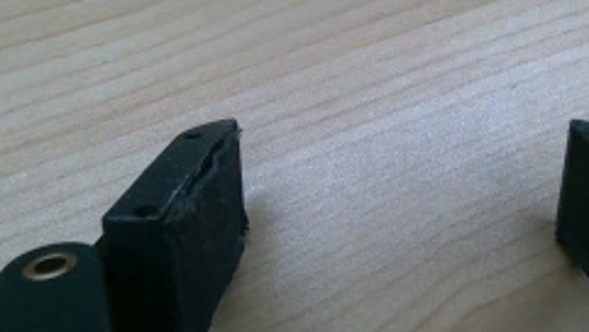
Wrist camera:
Compare pixel 482,303 with pixel 140,142: which one is closer to the camera? Reply in plain English.
Answer: Between pixel 482,303 and pixel 140,142, the one closer to the camera is pixel 482,303.
Compare pixel 421,267 with pixel 358,20: which one is closer to the camera? Reply in plain English.
Answer: Between pixel 421,267 and pixel 358,20, the one closer to the camera is pixel 421,267.
depth from camera for pixel 470,101
I need it in mm. A rough figure will do. Reply in plain English.
Answer: Pixel 470,101 sits 117 millimeters from the camera.
Give the depth of pixel 543,194 relative to the camera. I need it in mm. A rough figure will do. Reply in plain English.
Answer: From the lens, pixel 543,194 is about 106 millimeters away.
distance camera pixel 59,130
I need it in mm. A rough figure will do. Reply in plain English.
Answer: Pixel 59,130 sits 125 millimeters from the camera.
distance pixel 59,130 and pixel 140,142
I need it in mm. A rough figure will do. Reply in plain English.
Answer: The distance of pixel 59,130 from pixel 140,142 is about 19 millimeters.
How far is it from pixel 470,101 over to pixel 358,20, in mm? A rough figure will do. Reply in plain English.
Answer: Pixel 470,101 and pixel 358,20 are 35 millimeters apart.
